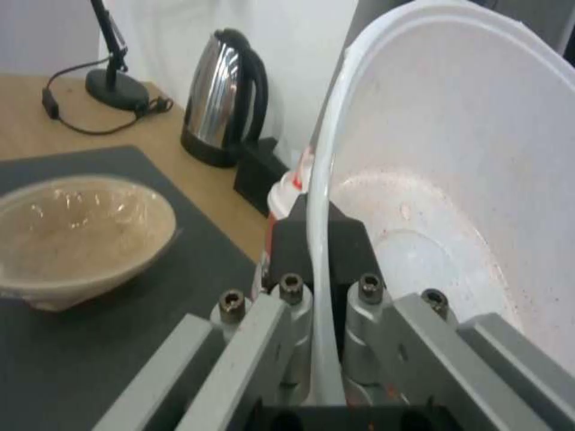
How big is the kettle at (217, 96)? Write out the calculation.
Real size ~ 19.3 cm
Edges: (190, 90), (266, 107)
Apparent size = sqrt((266 - 190)**2 + (107 - 90)**2) = 78 px
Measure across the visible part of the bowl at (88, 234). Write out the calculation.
Real size ~ 15.3 cm
Edges: (88, 175), (88, 299)
Apparent size = 299 - 175 = 124 px
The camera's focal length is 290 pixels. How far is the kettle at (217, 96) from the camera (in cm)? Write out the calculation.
Distance from the camera = focal length * real size / apparent size = 290 * 19.3 / 78 = 71.8 cm
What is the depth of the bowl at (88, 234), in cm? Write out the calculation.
Distance from the camera = focal length * real size / apparent size = 290 * 15.3 / 124 = 35.8 cm
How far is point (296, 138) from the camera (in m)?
0.76
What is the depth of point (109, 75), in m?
0.74
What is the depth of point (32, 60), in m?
0.97
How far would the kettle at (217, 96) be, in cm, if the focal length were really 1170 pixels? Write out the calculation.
Distance from the camera = focal length * real size / apparent size = 1170 * 19.3 / 78 = 289.5 cm
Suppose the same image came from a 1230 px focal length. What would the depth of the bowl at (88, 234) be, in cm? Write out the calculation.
Distance from the camera = focal length * real size / apparent size = 1230 * 15.3 / 124 = 151.8 cm
